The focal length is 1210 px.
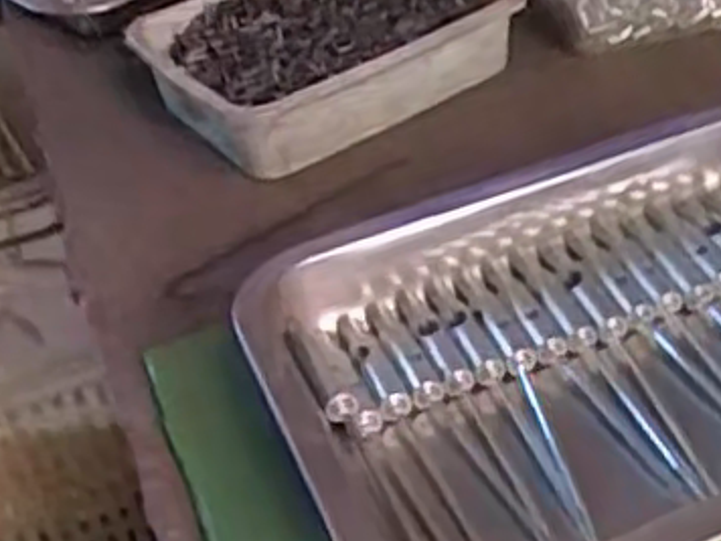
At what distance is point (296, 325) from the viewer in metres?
0.459

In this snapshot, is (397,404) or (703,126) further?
(703,126)

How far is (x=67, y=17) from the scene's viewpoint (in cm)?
68.6

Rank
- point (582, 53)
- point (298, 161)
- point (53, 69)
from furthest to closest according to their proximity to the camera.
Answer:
point (53, 69), point (582, 53), point (298, 161)

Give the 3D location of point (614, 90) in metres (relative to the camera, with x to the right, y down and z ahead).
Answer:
(0.126, -0.090, 0.596)

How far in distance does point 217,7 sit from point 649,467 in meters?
0.336

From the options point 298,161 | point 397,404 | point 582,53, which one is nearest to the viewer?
point 397,404

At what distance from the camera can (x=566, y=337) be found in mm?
449

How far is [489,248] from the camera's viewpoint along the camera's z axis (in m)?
0.497

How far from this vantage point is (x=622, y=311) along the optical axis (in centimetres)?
45.4

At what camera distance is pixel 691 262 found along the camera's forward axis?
1.539 feet

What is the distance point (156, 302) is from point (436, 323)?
0.400 ft

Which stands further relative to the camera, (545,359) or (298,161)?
(298,161)

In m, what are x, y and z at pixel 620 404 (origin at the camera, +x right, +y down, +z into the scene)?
(0.099, 0.050, 0.460)

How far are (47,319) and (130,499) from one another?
0.624ft

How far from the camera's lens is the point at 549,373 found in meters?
0.450

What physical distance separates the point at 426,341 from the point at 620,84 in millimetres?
216

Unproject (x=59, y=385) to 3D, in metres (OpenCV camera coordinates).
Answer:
(-0.233, 0.089, 0.951)

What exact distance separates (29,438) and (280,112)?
0.519 m

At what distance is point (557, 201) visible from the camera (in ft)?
1.686

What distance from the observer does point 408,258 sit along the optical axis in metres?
0.495

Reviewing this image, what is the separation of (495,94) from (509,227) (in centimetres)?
12.5
